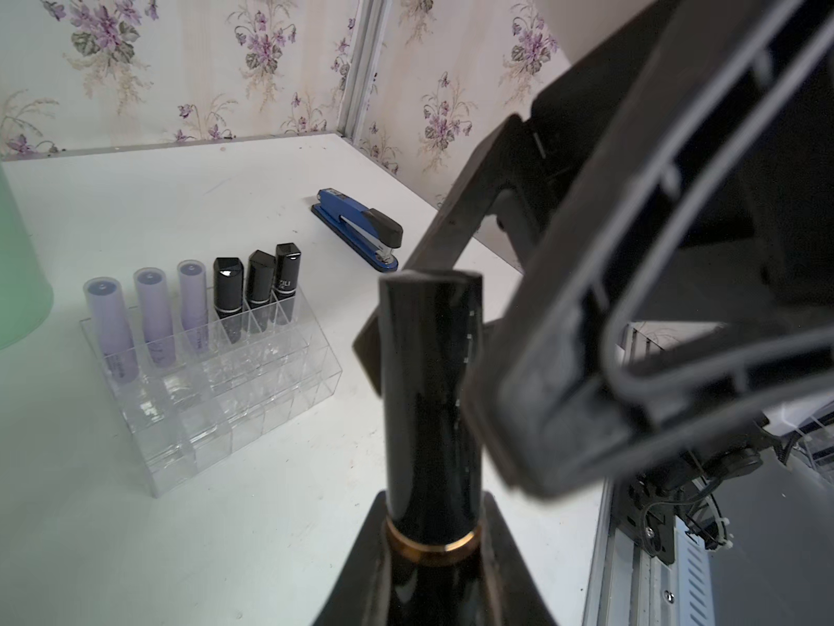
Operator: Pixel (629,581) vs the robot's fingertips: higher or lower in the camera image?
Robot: Lower.
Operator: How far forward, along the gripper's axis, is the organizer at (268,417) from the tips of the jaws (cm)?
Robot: Roughly 16.6 cm.
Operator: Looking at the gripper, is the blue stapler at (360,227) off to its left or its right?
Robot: Left.
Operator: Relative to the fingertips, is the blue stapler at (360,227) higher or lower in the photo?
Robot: Higher.
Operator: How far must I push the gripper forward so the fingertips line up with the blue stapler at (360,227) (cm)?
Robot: Roughly 42.9 cm.
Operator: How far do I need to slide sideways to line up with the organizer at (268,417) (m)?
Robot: Left: 0.144 m.
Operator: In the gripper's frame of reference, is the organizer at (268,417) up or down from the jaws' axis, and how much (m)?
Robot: Down: 0.125 m.
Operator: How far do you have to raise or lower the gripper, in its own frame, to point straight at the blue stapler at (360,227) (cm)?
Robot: Down: 4.1 cm.
